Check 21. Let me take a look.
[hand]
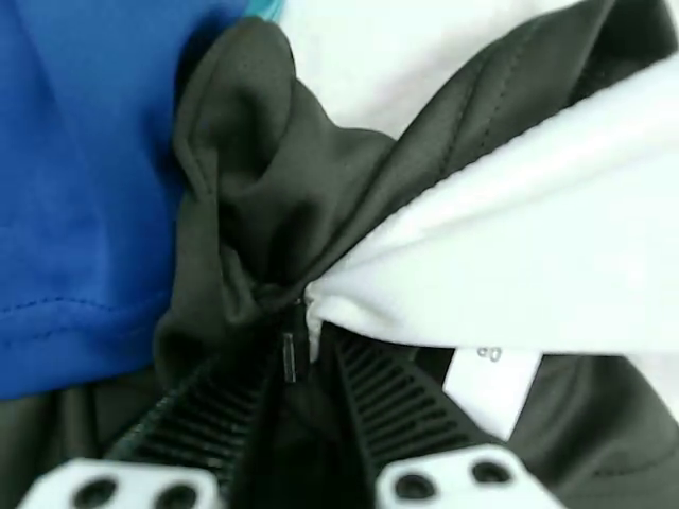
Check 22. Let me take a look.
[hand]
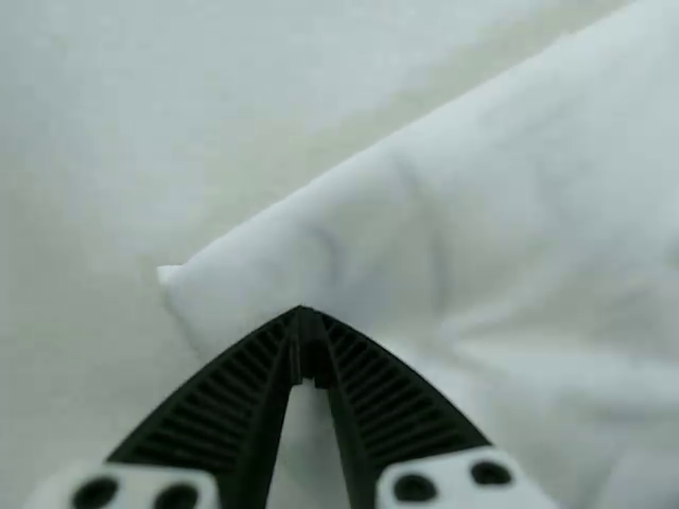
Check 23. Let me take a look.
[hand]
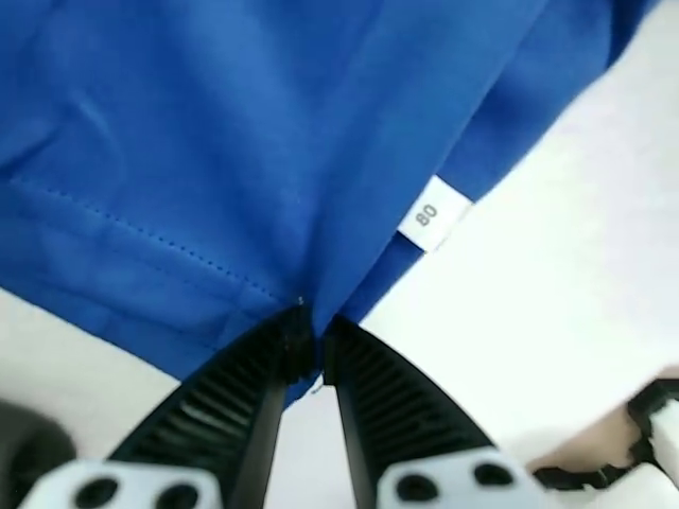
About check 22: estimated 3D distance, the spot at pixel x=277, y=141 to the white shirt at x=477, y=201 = 61 mm.
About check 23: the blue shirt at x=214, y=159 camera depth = 113 mm.
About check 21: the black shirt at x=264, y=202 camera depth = 114 mm.
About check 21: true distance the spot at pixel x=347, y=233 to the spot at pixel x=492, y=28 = 64 mm.
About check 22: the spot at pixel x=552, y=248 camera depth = 144 mm.
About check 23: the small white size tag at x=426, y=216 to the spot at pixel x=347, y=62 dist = 42 mm.
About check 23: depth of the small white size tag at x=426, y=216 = 122 mm.
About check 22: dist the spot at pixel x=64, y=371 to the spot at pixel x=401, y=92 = 136 mm.
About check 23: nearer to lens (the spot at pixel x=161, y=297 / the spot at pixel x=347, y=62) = The spot at pixel x=347, y=62.
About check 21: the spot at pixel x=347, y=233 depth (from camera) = 116 mm.
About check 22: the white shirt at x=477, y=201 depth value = 140 mm.
